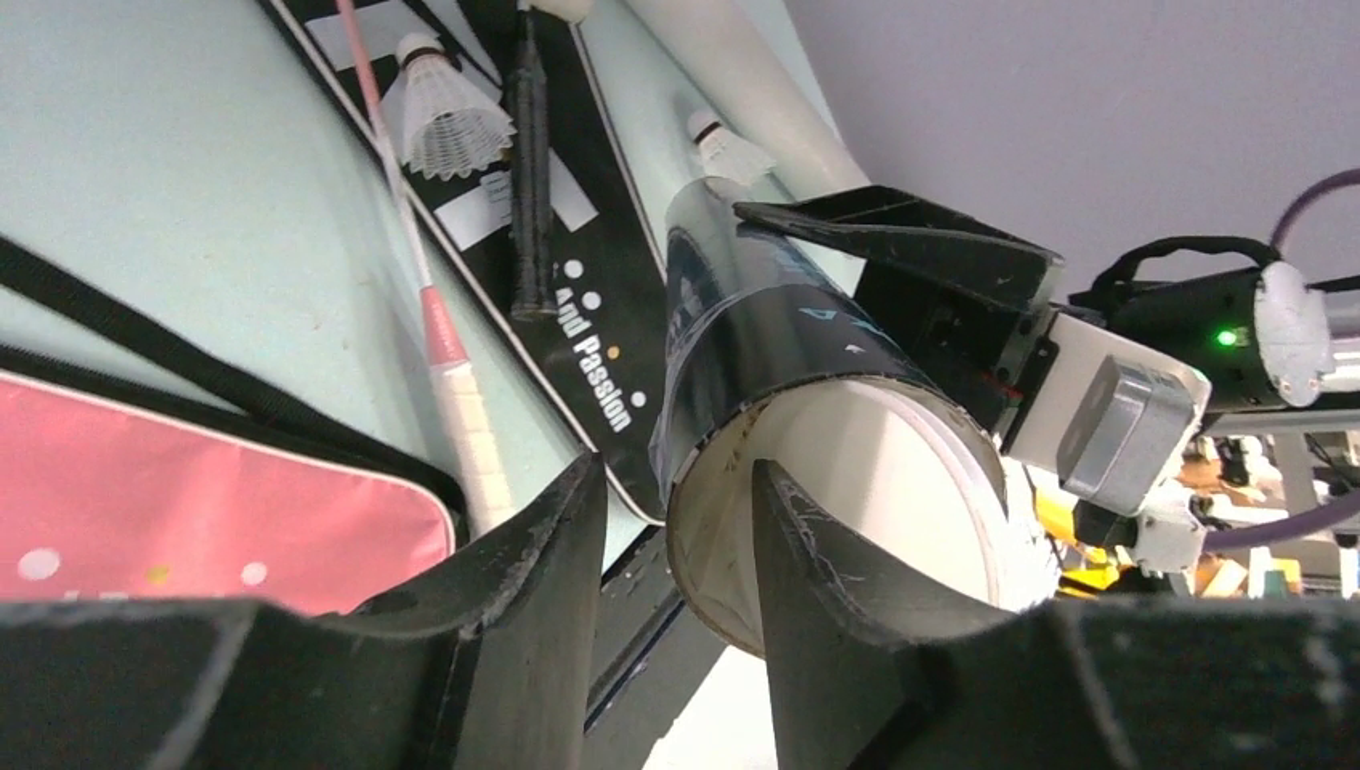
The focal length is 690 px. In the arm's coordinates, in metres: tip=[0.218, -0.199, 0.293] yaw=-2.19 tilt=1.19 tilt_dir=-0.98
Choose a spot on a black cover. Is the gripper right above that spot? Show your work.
Black cover: at (602, 337)
Spot straight below the gripper: (323, 490)
Gap right in the image ≈ 0.168 m
Gap up in the image ≈ 0.107 m
Image right, in the arm's axes = (cos(yaw), sin(yaw)) = (cos(-2.19), sin(-2.19)) = (-0.580, -0.814)
Image up, in the arm's axes = (-sin(yaw), cos(yaw)) = (0.814, -0.580)
Move = gap right × image right + gap up × image up = 0.168 × (-0.580, -0.814) + 0.107 × (0.814, -0.580) = (-0.010, -0.199) m
Target = tip + move = (0.218, -0.199) + (-0.010, -0.199) = (0.208, -0.398) m
Length of the move = √((-0.010)² + (-0.199)²) = 0.199 m
Lined up (within 0.02 m)? 0.199 ≥ 0.02, so no
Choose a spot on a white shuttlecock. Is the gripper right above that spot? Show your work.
White shuttlecock: at (456, 124)
Spot straight below the gripper: (323, 490)
Gap right in the image ≈ 0.054 m
Gap up in the image ≈ 0.220 m
Image right, in the arm's axes = (cos(yaw), sin(yaw)) = (cos(-2.19), sin(-2.19)) = (-0.580, -0.814)
Image up, in the arm's axes = (-sin(yaw), cos(yaw)) = (0.814, -0.580)
Move = gap right × image right + gap up × image up = 0.054 × (-0.580, -0.814) + 0.220 × (0.814, -0.580) = (0.148, -0.172) m
Target = tip + move = (0.218, -0.199) + (0.148, -0.172) = (0.366, -0.371) m
Length of the move = √(0.148² + (-0.172)²) = 0.227 m
Lined up (within 0.02 m)? 0.227 ≥ 0.02, so no
